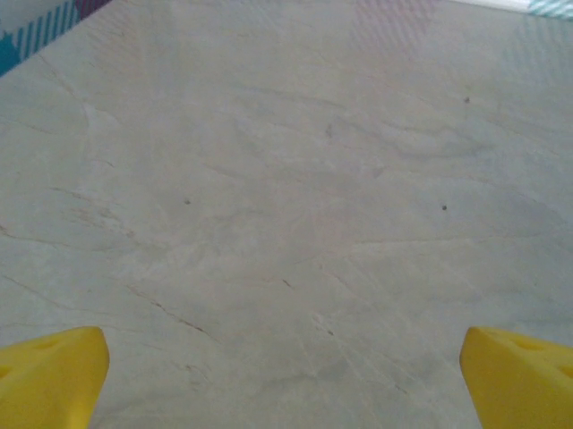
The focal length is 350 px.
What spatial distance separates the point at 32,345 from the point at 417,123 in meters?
0.230

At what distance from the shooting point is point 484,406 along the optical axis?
0.277 feet

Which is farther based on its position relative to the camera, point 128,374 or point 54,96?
point 54,96

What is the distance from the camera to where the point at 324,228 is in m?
0.174

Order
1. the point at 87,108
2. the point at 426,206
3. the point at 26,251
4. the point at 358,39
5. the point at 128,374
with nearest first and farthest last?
the point at 128,374 < the point at 26,251 < the point at 426,206 < the point at 87,108 < the point at 358,39

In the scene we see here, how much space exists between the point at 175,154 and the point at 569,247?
0.702ft

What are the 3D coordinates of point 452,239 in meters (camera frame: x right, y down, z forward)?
(0.085, 0.012, 0.174)

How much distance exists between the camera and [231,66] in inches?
10.32

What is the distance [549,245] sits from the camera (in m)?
0.176

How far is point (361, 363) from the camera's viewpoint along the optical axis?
0.441ft

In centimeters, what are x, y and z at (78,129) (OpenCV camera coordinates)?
(-12.2, -5.2, 20.9)

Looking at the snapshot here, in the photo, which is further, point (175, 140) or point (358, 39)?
point (358, 39)

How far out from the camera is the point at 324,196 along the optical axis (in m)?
0.187

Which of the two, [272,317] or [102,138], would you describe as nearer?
[272,317]

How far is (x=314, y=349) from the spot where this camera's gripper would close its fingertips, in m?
0.049

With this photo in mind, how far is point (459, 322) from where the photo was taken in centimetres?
14.7

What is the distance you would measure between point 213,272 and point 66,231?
2.90 inches

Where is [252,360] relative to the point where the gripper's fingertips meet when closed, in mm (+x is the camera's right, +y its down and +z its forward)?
(-12, 20, 40)

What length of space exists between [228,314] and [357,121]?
0.151 m

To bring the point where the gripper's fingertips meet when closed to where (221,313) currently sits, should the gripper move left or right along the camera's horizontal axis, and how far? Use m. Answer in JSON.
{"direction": "left", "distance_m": 0.025}

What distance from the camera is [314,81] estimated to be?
10.06 inches

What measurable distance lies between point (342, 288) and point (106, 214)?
0.386 feet

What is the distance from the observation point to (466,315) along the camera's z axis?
0.150m

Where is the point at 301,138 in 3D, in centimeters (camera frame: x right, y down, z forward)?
(1.2, -4.7, 21.5)

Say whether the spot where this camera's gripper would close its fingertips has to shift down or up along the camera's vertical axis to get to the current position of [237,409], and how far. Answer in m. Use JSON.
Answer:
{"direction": "down", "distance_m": 0.033}

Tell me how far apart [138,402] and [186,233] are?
7.3 cm

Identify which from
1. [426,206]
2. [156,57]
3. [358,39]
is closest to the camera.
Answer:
[426,206]
